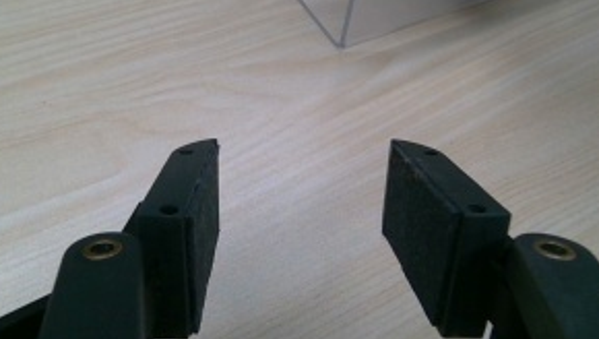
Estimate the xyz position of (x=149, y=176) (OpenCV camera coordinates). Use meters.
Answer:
(-0.054, 0.003, 0.159)

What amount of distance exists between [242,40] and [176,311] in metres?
0.147

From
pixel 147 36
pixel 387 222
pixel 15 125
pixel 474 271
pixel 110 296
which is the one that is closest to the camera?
pixel 110 296

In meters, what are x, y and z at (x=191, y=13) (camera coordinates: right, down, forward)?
(-0.051, -0.073, 0.208)

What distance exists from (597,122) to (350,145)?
110mm

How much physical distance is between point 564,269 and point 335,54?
0.151 meters

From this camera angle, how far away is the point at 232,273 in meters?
0.144

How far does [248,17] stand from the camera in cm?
21.0

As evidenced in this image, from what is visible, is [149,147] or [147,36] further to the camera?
[147,36]

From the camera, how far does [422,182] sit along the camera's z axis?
9.3 cm

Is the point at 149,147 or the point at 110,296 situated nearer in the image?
the point at 110,296

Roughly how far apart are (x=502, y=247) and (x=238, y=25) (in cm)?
16.2

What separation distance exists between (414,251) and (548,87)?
0.149m

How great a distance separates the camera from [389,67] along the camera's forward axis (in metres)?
0.202

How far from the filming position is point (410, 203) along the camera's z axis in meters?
0.100

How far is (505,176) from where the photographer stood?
0.580 ft

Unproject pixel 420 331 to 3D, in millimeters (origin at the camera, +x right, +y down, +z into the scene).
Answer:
(37, 51, 141)

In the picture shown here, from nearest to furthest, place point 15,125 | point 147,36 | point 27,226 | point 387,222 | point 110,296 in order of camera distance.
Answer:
point 110,296
point 387,222
point 27,226
point 15,125
point 147,36

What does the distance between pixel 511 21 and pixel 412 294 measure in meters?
0.156

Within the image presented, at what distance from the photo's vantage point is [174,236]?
3.02 inches

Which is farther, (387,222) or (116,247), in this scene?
(387,222)

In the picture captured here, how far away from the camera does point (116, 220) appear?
0.489ft

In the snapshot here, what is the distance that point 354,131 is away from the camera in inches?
7.11
